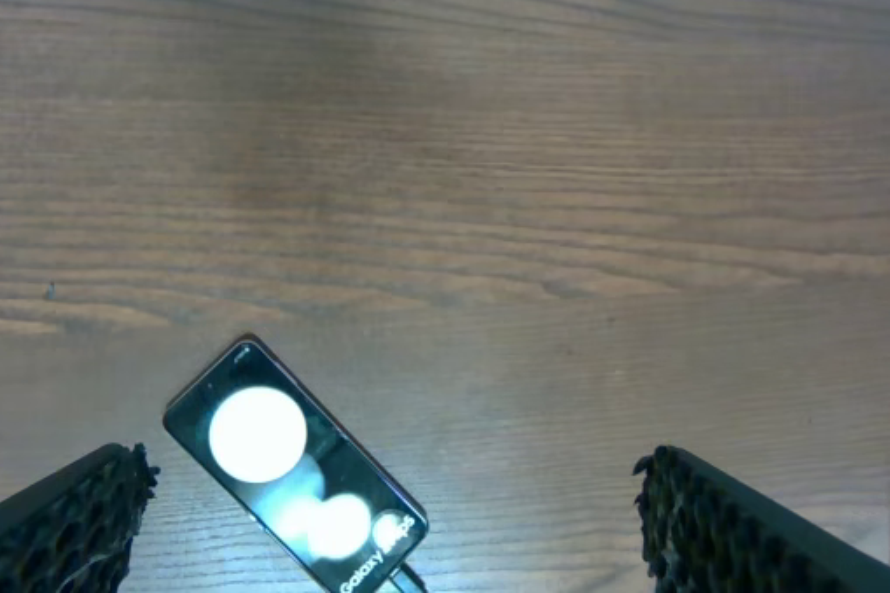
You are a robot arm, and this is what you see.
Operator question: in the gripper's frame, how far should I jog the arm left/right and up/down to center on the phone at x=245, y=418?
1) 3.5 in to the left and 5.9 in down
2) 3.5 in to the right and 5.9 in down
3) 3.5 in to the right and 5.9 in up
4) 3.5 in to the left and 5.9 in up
1

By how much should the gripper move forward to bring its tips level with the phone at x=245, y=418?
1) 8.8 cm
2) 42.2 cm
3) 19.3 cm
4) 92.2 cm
3

